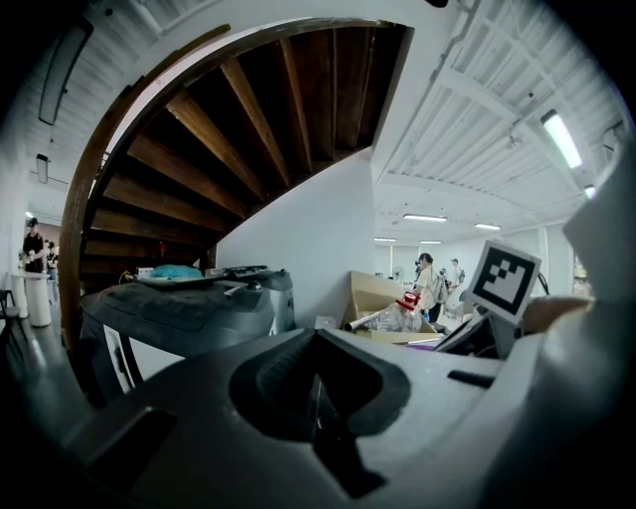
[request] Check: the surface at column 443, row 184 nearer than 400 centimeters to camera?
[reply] Yes.
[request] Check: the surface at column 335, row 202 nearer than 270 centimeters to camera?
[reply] Yes.
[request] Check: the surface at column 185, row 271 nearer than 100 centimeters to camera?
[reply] Yes.
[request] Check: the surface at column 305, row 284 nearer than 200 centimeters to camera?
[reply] Yes.
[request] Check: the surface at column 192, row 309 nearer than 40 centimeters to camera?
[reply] Yes.
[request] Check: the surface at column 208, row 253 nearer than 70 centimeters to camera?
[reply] No.
